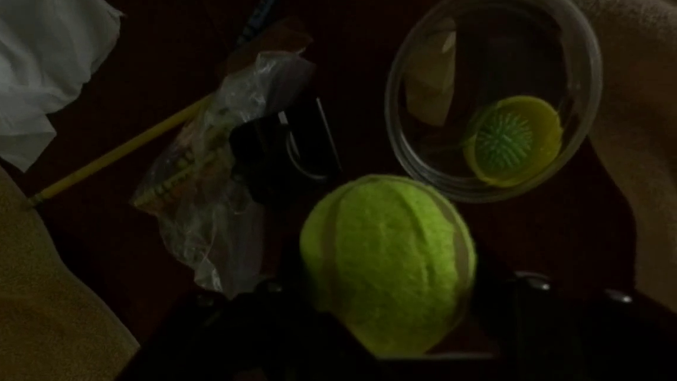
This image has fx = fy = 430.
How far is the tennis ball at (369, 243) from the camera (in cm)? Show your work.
Physical span: about 5.8 cm
Edge pixels: (318, 203), (461, 317)
Span in pixels = sqrt((461 - 318)^2 + (317 - 203)^2) = 183 px
Distance from the camera = focal length * physical span / span in pixels = 430 * 5.8 / 183 = 13.6 cm
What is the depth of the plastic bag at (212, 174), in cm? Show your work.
Physical span: about 12.5 cm
Edge pixels: (189, 266), (239, 71)
Span in pixels = sqrt((239 - 189)^2 + (266 - 71)^2) = 201 px
Distance from the camera = focal length * physical span / span in pixels = 430 * 12.5 / 201 = 26.7 cm
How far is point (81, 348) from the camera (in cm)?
34.0
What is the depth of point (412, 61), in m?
0.250
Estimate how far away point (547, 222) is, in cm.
33.1
